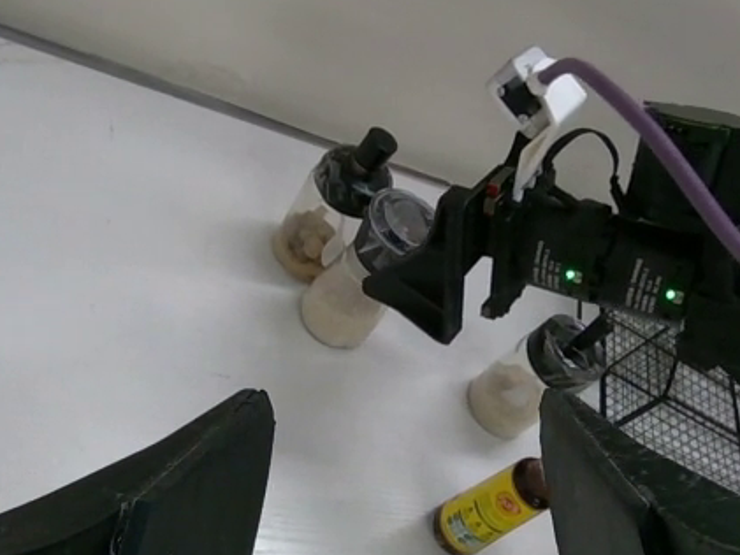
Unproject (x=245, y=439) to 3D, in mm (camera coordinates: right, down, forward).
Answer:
(-23, 30, 126)

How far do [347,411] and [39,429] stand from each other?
0.210 metres

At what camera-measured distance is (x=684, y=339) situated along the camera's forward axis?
0.343 metres

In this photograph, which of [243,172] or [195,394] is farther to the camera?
[243,172]

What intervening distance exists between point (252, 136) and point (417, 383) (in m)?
0.278

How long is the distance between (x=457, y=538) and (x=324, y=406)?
139 millimetres

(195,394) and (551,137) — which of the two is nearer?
(551,137)

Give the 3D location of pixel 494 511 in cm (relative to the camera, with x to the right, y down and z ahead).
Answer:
(8.4, 15.9, 45.1)

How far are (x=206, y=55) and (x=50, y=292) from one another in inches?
10.69

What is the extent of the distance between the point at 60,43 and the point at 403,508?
482mm

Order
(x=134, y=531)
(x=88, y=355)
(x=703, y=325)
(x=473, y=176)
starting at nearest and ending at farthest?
(x=134, y=531)
(x=703, y=325)
(x=88, y=355)
(x=473, y=176)

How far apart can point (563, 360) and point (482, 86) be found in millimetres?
307

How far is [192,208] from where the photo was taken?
57.5cm

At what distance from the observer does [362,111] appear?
2.298 feet

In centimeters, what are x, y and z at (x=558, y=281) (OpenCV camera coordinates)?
(10.5, 0.2, 37.8)

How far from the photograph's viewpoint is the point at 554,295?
739 mm

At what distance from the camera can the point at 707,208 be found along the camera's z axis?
30.5 centimetres

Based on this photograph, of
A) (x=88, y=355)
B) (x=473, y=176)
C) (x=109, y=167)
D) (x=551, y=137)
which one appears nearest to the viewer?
(x=551, y=137)

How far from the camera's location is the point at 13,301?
462 millimetres

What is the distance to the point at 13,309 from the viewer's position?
458mm

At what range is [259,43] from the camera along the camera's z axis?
0.633 metres

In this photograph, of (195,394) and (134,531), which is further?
(195,394)

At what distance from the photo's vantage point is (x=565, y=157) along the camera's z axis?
2.520ft
